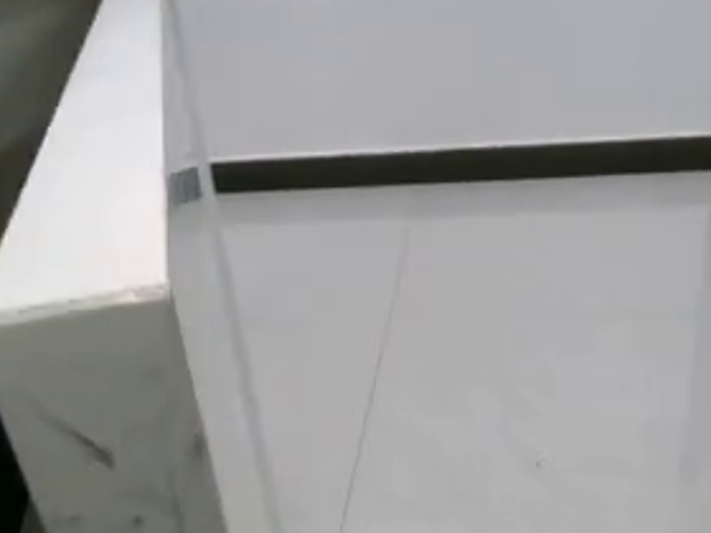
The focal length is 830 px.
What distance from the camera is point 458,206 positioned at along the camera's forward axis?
174.6 cm

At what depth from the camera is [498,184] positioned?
5.997 feet

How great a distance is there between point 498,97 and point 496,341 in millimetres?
696

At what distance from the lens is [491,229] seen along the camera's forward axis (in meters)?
1.639

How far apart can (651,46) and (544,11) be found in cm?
23.5

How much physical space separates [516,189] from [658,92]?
1.148 ft

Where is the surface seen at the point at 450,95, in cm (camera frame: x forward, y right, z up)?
(179.0, 20.4, 35.7)

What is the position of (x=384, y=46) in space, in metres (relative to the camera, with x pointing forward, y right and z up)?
(1.747, 0.063, 0.445)

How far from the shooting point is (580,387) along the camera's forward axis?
117.4cm

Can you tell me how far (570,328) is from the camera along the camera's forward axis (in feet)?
4.291

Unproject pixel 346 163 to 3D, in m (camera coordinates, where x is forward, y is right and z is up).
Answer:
(1.780, -0.015, 0.213)

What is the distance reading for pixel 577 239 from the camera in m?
1.569

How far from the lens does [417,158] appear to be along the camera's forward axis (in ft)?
6.024

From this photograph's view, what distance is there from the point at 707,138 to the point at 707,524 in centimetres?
108.1

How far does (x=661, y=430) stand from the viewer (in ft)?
3.565

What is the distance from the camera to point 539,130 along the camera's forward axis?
5.977ft
